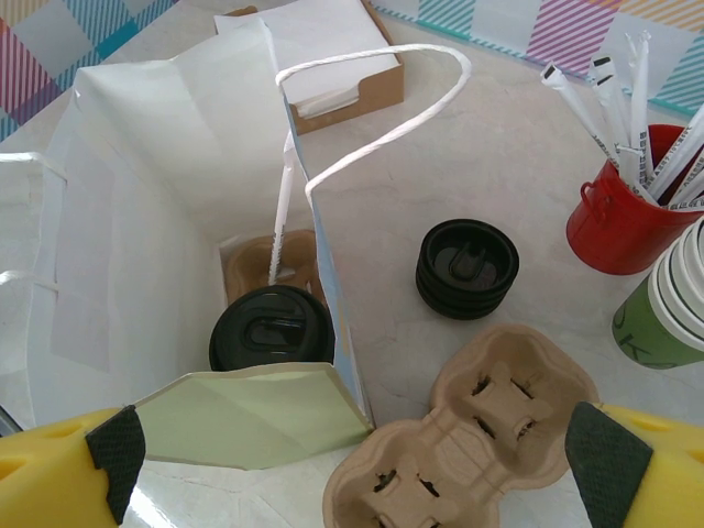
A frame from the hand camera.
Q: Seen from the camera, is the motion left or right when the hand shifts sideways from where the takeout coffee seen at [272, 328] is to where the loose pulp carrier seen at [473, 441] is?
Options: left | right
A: right
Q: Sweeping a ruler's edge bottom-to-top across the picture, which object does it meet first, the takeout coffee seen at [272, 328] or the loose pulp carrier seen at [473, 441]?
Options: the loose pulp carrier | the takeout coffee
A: the loose pulp carrier
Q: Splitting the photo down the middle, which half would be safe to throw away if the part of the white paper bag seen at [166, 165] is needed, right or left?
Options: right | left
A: right
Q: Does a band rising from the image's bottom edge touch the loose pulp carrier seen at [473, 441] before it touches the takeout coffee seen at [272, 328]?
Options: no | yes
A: yes
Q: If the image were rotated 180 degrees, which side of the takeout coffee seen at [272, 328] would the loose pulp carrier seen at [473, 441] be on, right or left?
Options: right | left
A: left
